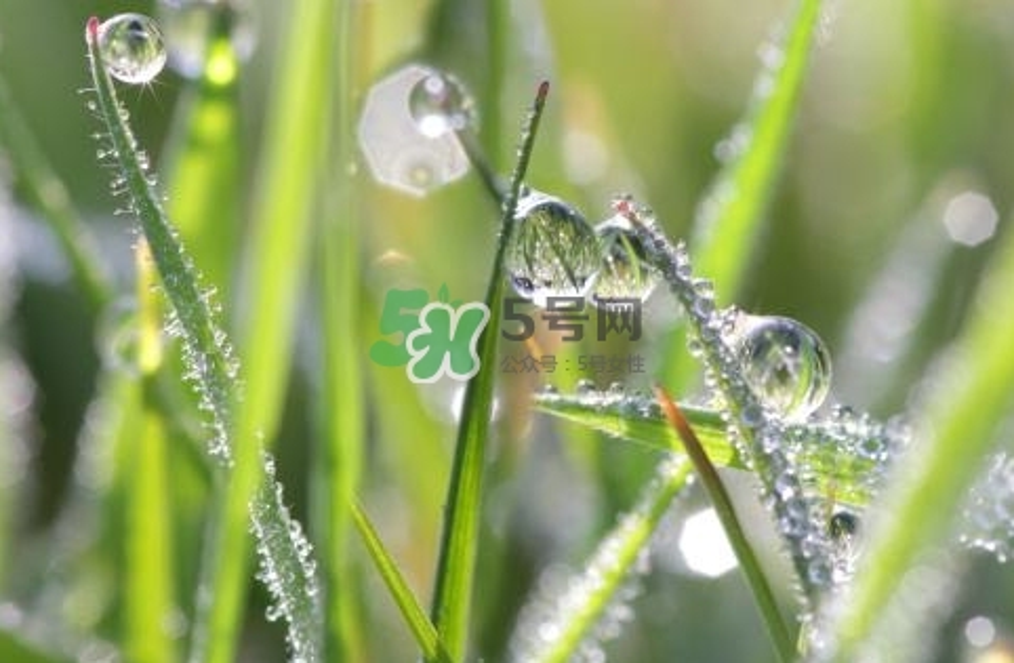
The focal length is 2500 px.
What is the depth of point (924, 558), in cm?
6.0
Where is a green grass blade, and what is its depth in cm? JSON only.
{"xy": [712, 432], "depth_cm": 7.5}
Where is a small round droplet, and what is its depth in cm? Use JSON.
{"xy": [552, 251], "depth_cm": 7.6}
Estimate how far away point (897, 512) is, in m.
0.06
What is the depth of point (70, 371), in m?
0.11
